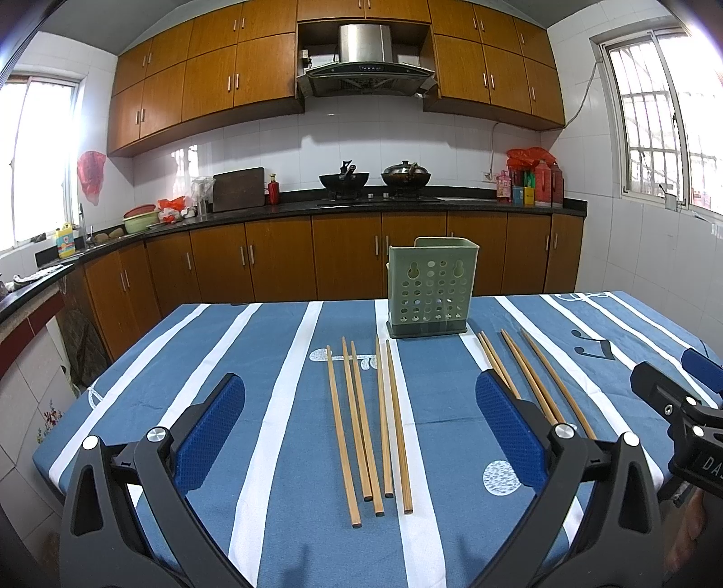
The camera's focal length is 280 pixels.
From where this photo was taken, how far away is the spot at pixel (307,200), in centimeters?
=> 192.8 cm
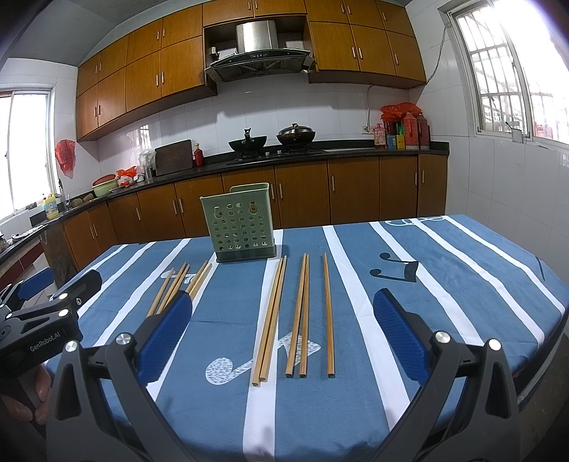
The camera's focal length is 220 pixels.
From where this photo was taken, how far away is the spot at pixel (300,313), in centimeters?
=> 28.2 cm
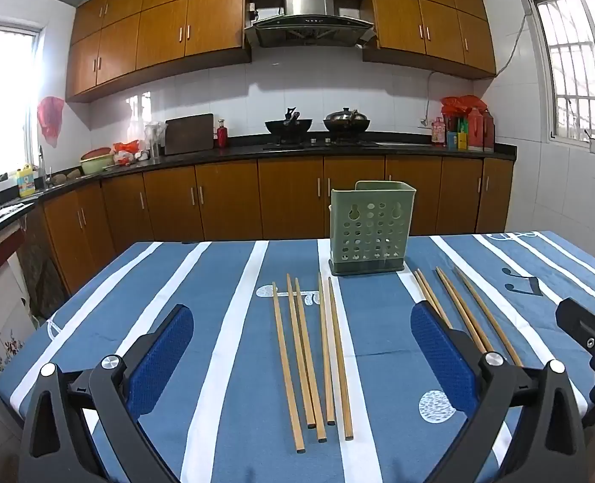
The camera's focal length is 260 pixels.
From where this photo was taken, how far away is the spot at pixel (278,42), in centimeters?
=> 153.4 cm
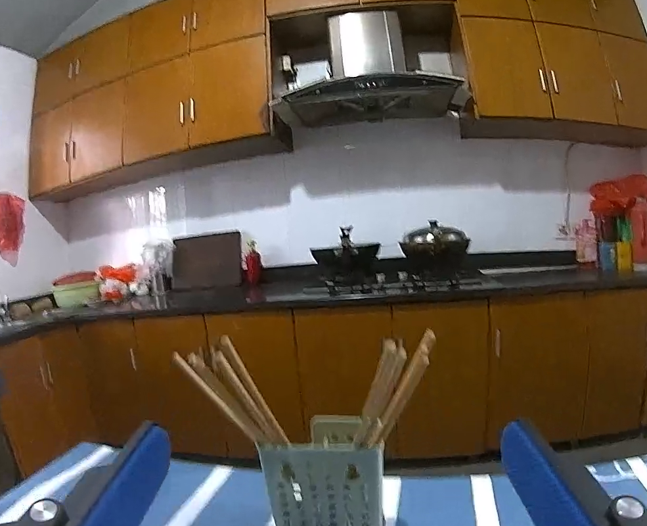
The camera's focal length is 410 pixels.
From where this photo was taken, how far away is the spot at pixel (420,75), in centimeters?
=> 154.0 cm
